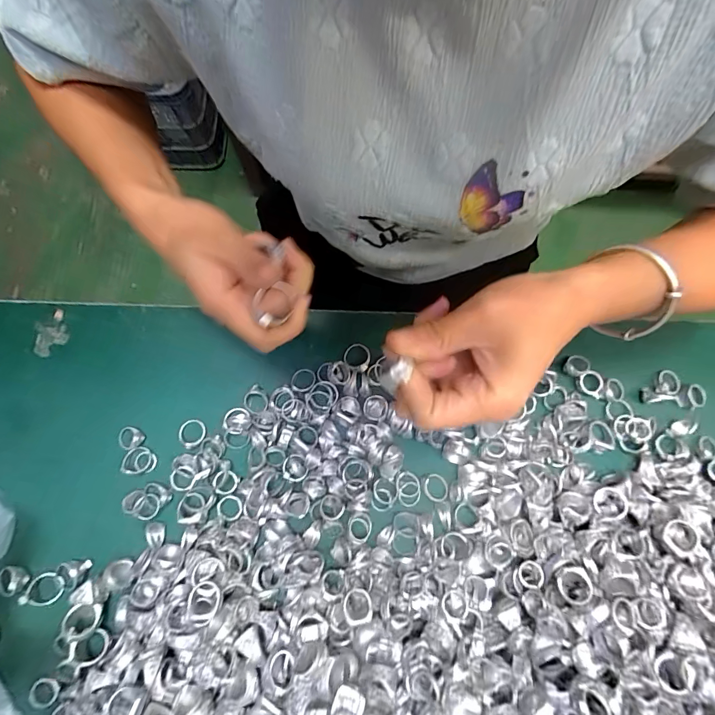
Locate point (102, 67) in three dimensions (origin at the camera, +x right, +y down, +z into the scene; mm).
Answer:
(-160, -183, 243)

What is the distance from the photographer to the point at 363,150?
0.220m

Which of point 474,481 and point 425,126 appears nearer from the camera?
point 425,126

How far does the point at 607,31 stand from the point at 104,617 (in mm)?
513

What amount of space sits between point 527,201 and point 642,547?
0.295m

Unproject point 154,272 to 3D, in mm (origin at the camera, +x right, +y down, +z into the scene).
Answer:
(-601, -250, 1143)

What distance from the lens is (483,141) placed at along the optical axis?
0.683ft

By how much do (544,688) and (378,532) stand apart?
158 mm

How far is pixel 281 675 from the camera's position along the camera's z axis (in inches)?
11.48

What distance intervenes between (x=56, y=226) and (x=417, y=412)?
55.85 inches

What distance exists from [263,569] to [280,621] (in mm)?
42

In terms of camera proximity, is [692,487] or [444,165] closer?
[444,165]

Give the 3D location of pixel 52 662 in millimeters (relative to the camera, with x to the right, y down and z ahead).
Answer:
(-260, 261, 330)

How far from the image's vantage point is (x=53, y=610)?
335 millimetres

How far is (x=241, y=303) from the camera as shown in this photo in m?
0.224

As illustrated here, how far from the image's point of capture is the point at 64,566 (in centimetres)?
33.8

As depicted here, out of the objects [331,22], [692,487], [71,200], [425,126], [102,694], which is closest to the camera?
[331,22]

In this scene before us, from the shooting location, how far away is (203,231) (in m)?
0.224

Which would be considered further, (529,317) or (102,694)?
(102,694)

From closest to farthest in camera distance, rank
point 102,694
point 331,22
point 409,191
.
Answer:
1. point 331,22
2. point 409,191
3. point 102,694

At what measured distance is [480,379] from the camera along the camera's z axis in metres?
0.186

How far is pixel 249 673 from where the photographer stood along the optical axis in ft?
0.939

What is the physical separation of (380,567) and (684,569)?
0.239 m
